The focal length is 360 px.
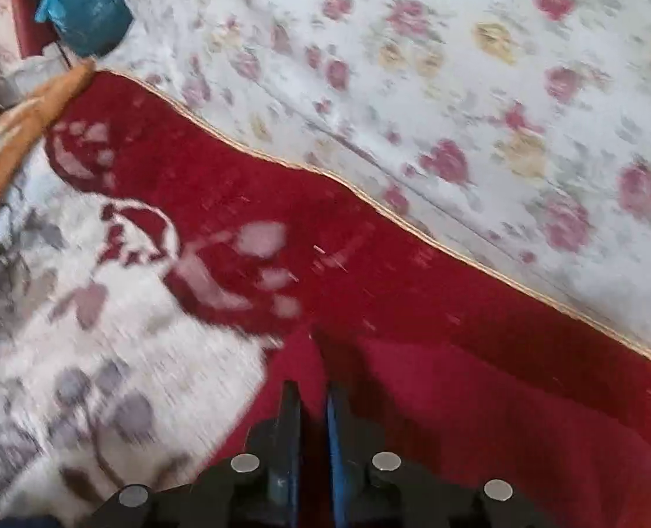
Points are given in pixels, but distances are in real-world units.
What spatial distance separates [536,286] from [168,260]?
0.241 meters

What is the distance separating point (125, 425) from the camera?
0.459 feet

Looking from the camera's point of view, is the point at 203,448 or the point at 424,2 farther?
the point at 424,2

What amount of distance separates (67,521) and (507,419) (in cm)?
20.0

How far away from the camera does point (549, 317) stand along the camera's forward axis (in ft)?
0.557

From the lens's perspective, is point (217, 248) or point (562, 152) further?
point (217, 248)

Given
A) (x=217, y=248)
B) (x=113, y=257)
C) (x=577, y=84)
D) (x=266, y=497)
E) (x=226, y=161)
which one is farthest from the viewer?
(x=226, y=161)

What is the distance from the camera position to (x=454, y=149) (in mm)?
188

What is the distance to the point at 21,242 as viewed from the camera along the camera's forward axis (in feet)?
0.828

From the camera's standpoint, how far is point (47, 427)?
5.45 inches

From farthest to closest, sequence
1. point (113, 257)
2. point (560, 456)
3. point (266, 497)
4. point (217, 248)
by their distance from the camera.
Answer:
point (113, 257) → point (217, 248) → point (560, 456) → point (266, 497)

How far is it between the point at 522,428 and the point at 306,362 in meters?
0.088

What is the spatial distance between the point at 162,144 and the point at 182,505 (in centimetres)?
33.0

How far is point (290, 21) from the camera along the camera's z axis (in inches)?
9.20

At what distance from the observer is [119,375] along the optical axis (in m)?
0.159

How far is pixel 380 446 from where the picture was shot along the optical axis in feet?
0.267

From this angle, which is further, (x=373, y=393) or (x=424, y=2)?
(x=424, y=2)

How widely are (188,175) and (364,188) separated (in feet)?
0.526

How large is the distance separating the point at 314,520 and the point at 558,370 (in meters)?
0.134

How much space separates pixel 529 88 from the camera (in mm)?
148

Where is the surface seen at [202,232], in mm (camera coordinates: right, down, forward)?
(-89, -24, 252)

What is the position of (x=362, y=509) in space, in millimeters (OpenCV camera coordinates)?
(9, 51, 62)

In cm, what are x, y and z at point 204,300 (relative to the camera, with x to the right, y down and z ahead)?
(-6.7, 1.9, 18.9)
